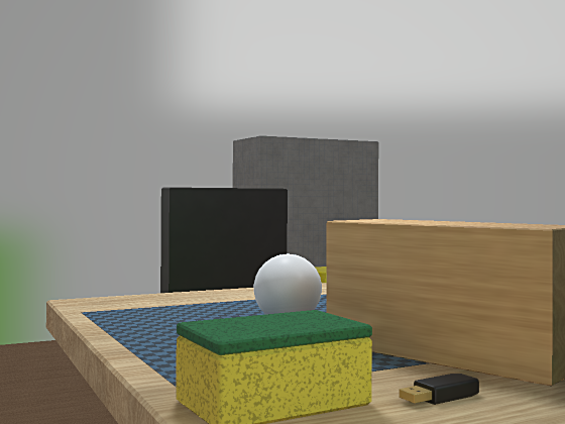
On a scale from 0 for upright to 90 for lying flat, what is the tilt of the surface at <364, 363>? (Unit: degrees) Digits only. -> 0
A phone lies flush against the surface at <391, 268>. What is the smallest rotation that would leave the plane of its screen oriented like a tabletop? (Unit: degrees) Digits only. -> 90
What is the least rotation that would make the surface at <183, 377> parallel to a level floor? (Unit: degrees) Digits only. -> 90
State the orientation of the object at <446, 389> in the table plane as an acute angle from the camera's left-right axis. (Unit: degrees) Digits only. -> 31
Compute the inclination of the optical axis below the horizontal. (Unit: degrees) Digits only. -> 1
